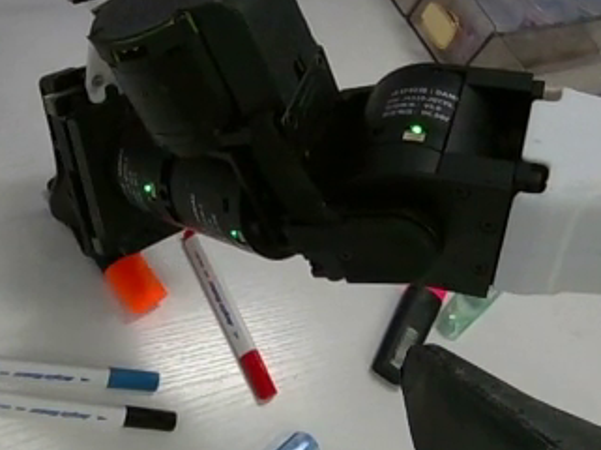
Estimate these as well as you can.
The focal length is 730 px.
For the black cap seen at [150, 419] versus the pale green highlighter seen at [463, 315], the item nearer the tool tip is the black cap.
The distance separating the red cap seen at [257, 375] from the fingertips is three hundred five millimetres.
The side offset from the fingertips to the blue cap seen at [133, 379] works out to thirty-nine millimetres left.
Along where the gripper points, the separation between its tips and the blue cap seen at [133, 379] is one hundred forty millimetres.
The short orange-black highlighter seen at [135, 287] lies roughly two hundred ninety-seven millimetres from the fingertips.
